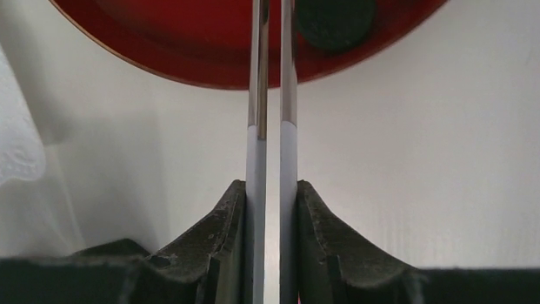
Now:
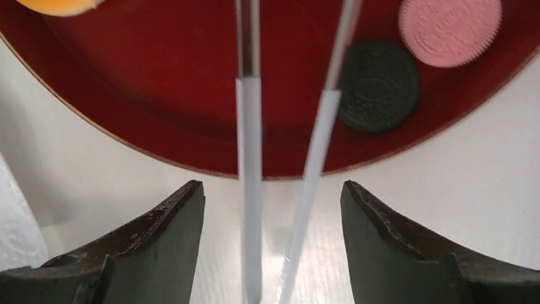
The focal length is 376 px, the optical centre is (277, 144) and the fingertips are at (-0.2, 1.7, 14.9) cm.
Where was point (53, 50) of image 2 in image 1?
out of view
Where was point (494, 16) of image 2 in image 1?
out of view
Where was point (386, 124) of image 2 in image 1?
[344, 39]
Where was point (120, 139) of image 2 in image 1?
[120, 55]
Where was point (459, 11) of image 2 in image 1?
out of view
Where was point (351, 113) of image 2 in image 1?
[314, 31]
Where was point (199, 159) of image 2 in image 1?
[183, 73]
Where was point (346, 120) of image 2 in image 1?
[309, 38]
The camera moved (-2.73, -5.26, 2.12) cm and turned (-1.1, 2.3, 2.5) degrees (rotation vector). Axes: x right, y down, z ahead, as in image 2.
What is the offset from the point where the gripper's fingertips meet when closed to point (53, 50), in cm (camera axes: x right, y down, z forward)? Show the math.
Same point in image 1: out of view, so can't triangulate
Estimated depth ≈ 20.1 cm
Right of the camera = (x − centre x) × depth ÷ focal length = (53 − 277) × 20.1 ÷ 376 = -12.0 cm
Down from the camera = (y − centre y) × depth ÷ focal length = (50 − 144) × 20.1 ÷ 376 = -5.0 cm
From the fingertips = (right, down, depth) − fingertips = (-12.0, -5.0, 20.1) − (-0.2, 1.7, 14.9) = (-11.8, -6.7, 5.2) cm
If I closed now, would that point be between the fingertips? no
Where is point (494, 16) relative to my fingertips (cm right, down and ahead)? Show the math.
Same point in image 1: out of view, so can't triangulate
Estimated depth ≈ 17.1 cm
Right of the camera ≈ 10.0 cm
Down from the camera ≈ -5.9 cm
From the fingertips = (right, down, depth) − fingertips = (10.0, -5.9, 17.1) − (-0.2, 1.7, 14.9) = (10.2, -7.6, 2.2) cm
If I closed now, would that point be between the fingertips? no
